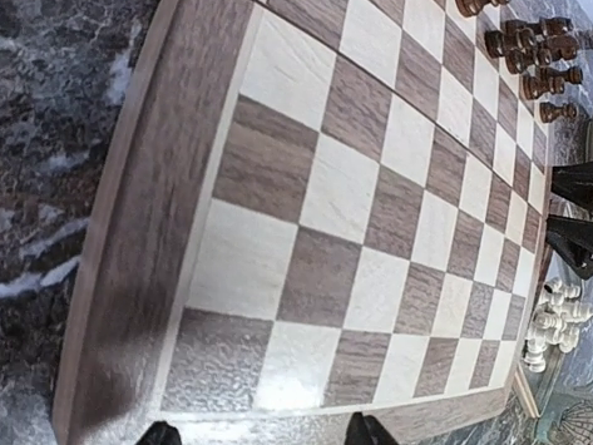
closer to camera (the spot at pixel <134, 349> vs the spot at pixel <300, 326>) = spot at pixel <134, 349>
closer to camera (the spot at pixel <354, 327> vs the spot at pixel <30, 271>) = spot at pixel <30, 271>
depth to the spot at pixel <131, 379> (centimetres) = 10.1
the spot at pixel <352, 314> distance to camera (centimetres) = 15.0
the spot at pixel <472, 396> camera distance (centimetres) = 22.5
